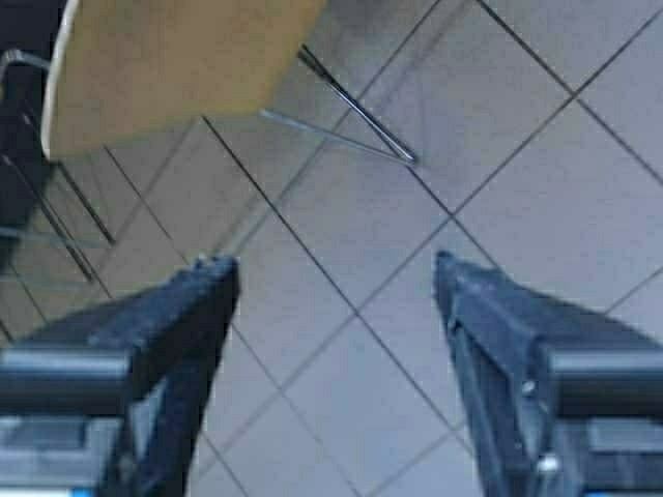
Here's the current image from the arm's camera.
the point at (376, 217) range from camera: 1.3m.
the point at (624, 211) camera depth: 1.1m.
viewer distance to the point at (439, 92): 1.2m.
